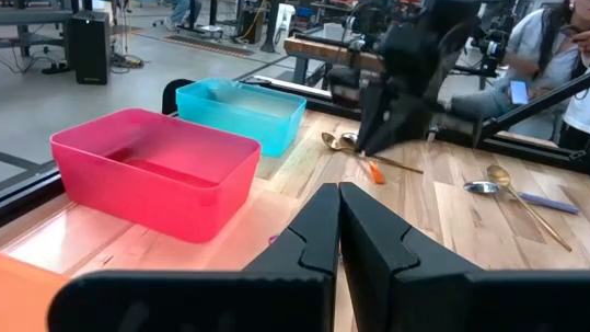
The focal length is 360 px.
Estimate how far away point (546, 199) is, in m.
0.541
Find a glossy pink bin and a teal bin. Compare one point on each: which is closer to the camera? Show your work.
Glossy pink bin: at (147, 156), depth ≈ 45.5 cm
Teal bin: at (244, 116), depth ≈ 52.4 cm
Compare the depths: 45.5 < 52.4
Answer: glossy pink bin
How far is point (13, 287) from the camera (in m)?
0.213
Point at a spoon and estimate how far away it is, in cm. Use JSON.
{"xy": [499, 178], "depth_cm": 57.1}
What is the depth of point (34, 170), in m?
1.831
